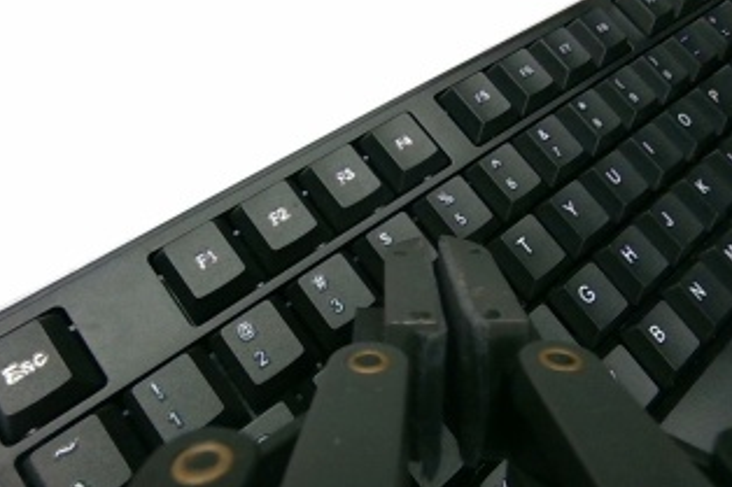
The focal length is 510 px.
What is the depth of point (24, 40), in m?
0.146
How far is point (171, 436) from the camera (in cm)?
9.5
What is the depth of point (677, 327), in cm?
12.8
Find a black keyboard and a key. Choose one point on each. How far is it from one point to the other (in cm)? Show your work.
Black keyboard: pixel (646, 147), depth ≈ 14.9 cm
Key: pixel (33, 373), depth ≈ 9.4 cm
Gap across the image ≈ 15.2 cm
Depth gap = 14.9 - 9.4 = 5.5 cm
Total distance = √(gap across the image² + depth gap²) = √(15.2² + 5.5²) = 16.2 cm
